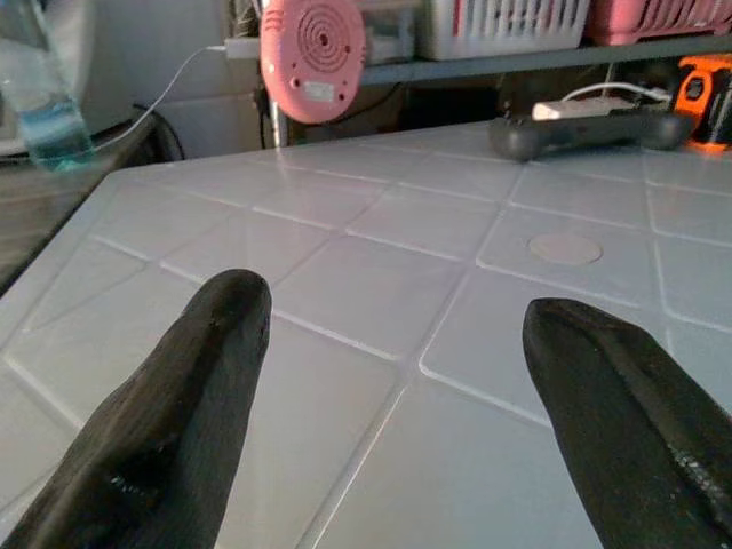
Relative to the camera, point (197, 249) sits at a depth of 35.5 centimetres.
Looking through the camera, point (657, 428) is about 6.1 centimetres away.
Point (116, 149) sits 64.2 centimetres from the camera.
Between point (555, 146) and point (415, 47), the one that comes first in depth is point (555, 146).
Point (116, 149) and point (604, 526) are 72.1 centimetres apart.
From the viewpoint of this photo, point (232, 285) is 9.1 centimetres away.
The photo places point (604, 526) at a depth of 7.2 centimetres.
